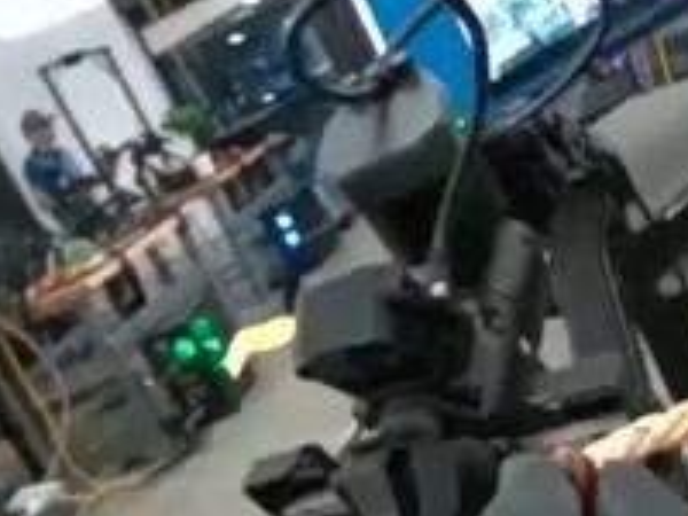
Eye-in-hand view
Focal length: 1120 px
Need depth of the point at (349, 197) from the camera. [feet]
1.5
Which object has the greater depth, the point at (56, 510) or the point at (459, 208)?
point at (56, 510)
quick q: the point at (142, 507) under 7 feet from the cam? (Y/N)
N
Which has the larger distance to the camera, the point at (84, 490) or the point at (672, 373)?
point at (84, 490)
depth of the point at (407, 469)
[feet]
1.4
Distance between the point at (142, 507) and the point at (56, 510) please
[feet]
1.1
